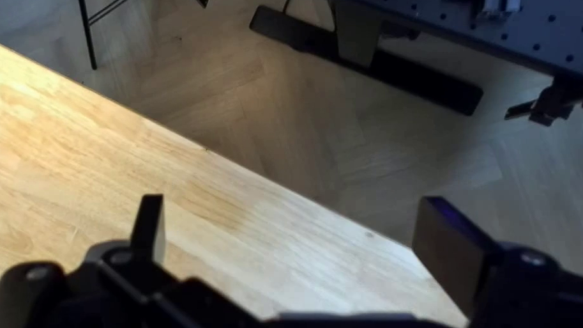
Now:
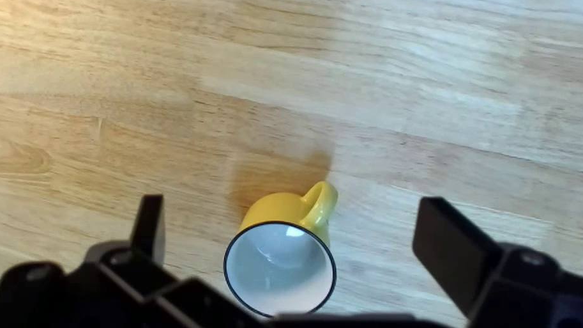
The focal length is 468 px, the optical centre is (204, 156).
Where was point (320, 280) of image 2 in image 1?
out of view
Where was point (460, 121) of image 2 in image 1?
[313, 305]
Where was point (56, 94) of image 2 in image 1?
[52, 203]
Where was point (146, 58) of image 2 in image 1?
[120, 198]
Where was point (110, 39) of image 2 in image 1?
[100, 178]
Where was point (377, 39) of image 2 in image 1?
[270, 233]
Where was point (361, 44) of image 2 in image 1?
[259, 233]
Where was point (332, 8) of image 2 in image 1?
[245, 204]
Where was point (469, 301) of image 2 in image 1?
on the gripper
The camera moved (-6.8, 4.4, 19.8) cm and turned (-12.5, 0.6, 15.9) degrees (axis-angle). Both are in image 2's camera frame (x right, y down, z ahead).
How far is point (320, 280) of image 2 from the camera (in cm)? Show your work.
Same point in image 1: out of view, so can't triangulate
Depth ≈ 42.2 cm
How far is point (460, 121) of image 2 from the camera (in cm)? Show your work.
Same point in image 1: (313, 305)
Lens distortion: small
Without the rotation = (313, 305) rotated by (12.5, -0.6, -15.9) degrees = (325, 166)
Shift in x = 325 − 460 = -135 px
Pixels from centre = 325 − 204 = 121 px
Depth = (focal length × move right − pixels from centre × move ahead) / shift = (468 × (-6.8) − 121 × 19.8) / (-135) = (-3182.4 − 2395.8) / (-135) = -5578.2 / (-135) = 41.3 cm
